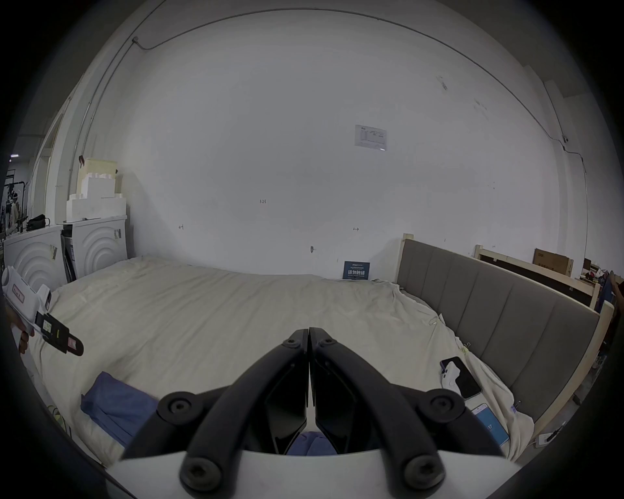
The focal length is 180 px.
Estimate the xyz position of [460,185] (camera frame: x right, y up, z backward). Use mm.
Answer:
(1159, 502, -1089)

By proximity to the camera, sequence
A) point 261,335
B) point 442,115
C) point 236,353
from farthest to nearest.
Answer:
point 442,115 > point 261,335 > point 236,353

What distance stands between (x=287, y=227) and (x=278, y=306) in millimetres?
561

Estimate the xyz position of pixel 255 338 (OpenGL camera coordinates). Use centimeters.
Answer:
(-17.8, -27.7, -52.1)

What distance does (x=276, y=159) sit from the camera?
3.511 feet

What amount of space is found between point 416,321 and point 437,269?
25.7cm

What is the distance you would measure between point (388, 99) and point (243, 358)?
1.667 meters

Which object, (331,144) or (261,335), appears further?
(331,144)

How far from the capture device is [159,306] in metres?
0.554

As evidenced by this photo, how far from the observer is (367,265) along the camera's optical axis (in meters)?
1.200

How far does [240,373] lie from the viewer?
0.375m

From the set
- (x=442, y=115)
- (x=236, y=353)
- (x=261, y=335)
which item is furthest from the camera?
(x=442, y=115)

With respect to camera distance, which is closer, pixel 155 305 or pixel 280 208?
pixel 155 305

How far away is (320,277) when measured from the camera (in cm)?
115.1

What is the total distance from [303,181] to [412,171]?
0.755 m

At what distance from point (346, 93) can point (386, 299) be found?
1.345 m

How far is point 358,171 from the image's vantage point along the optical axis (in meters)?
1.087

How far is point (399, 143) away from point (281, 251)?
3.589 feet

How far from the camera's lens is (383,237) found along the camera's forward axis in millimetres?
1168

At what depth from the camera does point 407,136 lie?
1.030m

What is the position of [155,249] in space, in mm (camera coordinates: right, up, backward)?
(-1291, 6, -1164)

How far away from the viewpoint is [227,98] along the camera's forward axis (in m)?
0.963

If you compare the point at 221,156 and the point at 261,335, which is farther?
the point at 221,156
